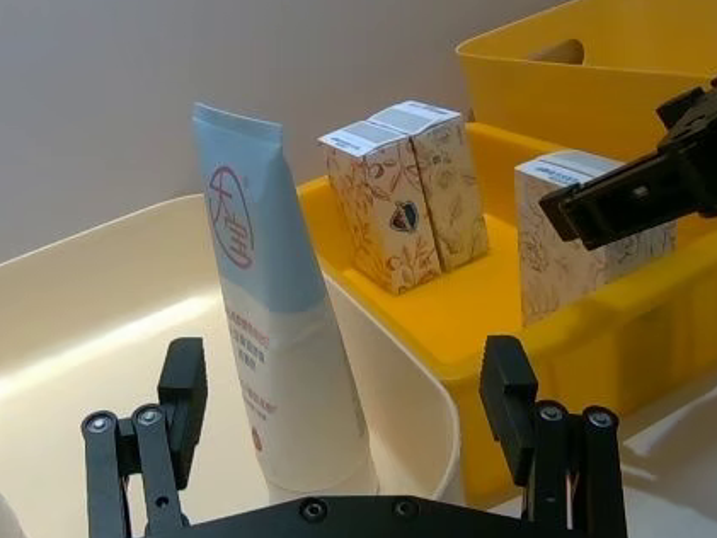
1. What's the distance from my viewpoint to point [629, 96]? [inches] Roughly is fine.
From the viewpoint of this photo, point [629, 96] is 14 in away.
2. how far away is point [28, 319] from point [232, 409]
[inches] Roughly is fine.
As the crow flies, point [232, 409] to point [28, 319] is 7 in.
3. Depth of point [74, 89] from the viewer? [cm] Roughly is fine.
The distance from the camera to point [74, 89] is 42 cm.
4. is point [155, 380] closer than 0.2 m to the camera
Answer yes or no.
no
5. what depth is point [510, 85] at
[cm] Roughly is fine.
Measured from the camera, point [510, 85] is 45 cm away.
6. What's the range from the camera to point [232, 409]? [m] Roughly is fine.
Measured from the camera, point [232, 409] is 0.37 m away.
